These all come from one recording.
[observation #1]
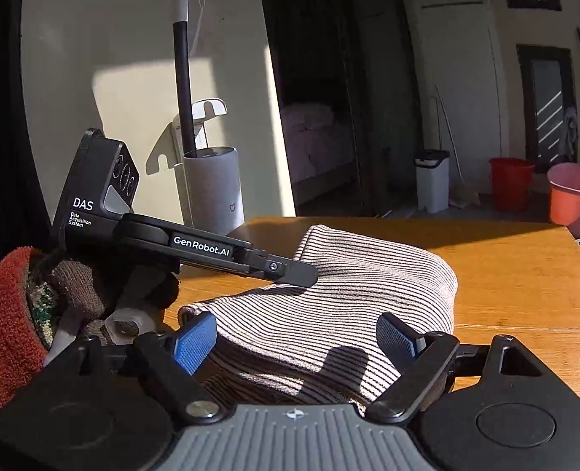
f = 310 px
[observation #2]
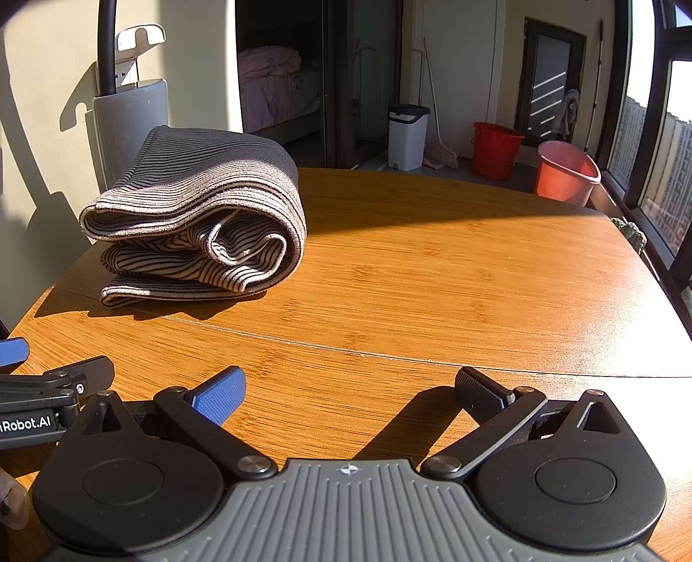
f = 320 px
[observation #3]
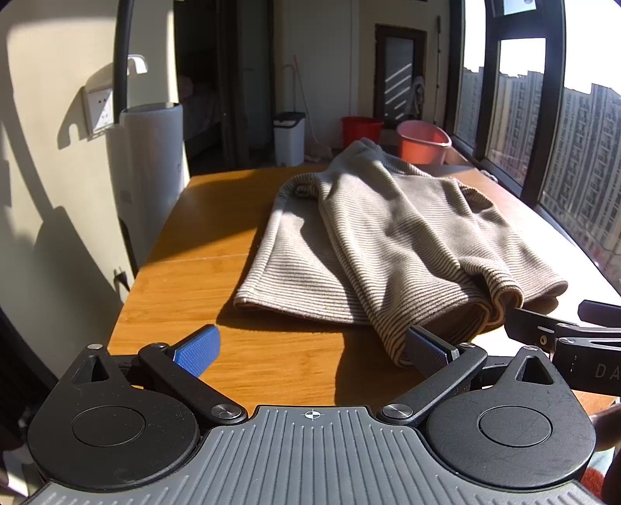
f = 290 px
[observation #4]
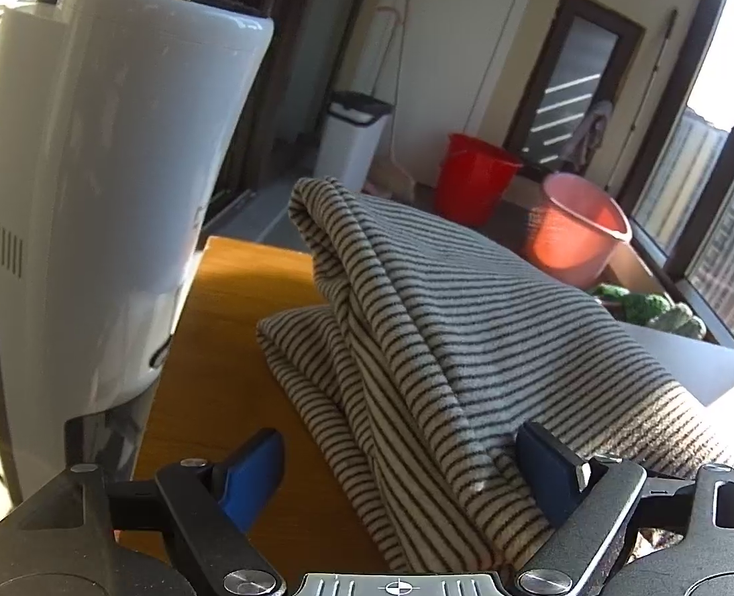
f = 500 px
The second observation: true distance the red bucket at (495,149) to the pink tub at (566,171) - 509 millimetres
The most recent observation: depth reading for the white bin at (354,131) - 1767 millimetres
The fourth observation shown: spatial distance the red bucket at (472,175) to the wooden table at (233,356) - 1952 millimetres
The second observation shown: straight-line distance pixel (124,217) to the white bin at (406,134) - 1798 millimetres
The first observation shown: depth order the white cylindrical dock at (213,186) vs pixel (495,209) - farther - pixel (495,209)
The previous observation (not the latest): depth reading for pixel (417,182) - 346 millimetres
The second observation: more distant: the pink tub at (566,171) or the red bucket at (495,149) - the red bucket
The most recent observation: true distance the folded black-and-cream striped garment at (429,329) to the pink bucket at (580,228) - 1831 millimetres
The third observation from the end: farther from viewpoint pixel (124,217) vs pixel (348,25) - pixel (348,25)
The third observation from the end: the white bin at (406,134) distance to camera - 1669 millimetres
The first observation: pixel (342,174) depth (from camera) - 2481 millimetres
